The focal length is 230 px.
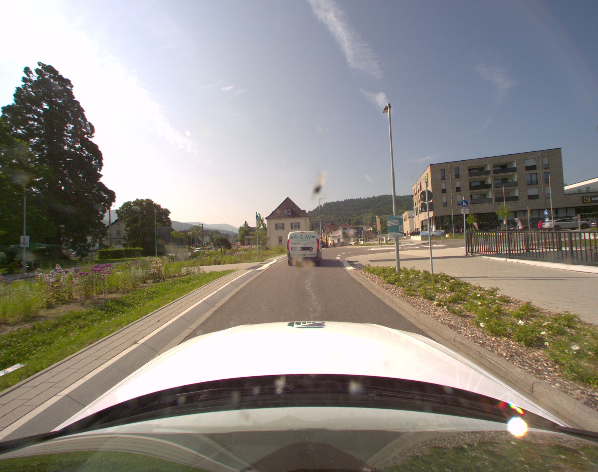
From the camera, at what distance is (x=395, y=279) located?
22.6 feet

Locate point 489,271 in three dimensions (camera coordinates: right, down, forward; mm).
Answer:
(6843, 1263, 8169)

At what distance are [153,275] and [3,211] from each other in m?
28.8

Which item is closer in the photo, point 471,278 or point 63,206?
point 471,278

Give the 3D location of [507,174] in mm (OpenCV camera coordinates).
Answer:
(45414, -13290, 49229)

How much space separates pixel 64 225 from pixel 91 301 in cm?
3983

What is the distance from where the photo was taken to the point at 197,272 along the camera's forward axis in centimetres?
1063

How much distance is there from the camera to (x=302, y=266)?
1195 cm

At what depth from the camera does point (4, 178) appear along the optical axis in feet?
81.0

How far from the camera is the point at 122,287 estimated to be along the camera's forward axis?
6.67 m

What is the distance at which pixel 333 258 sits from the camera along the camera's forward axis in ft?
53.2

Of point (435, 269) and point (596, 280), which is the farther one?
point (435, 269)

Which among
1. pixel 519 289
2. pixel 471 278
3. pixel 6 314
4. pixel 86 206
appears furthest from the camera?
pixel 86 206

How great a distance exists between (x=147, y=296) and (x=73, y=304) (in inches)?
63.2

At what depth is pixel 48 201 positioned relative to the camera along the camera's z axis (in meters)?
30.2

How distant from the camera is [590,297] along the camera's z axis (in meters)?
4.96

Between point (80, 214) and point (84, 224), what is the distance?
1.61 m

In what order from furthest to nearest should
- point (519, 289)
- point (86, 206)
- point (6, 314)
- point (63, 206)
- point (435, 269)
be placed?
point (86, 206) > point (63, 206) > point (435, 269) > point (519, 289) > point (6, 314)

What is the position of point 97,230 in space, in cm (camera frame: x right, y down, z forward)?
(-3280, -90, 3833)

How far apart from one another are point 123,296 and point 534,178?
6954 centimetres

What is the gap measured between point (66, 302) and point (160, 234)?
57.1 metres

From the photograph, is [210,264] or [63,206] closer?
[210,264]

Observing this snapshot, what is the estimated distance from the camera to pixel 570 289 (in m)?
5.55
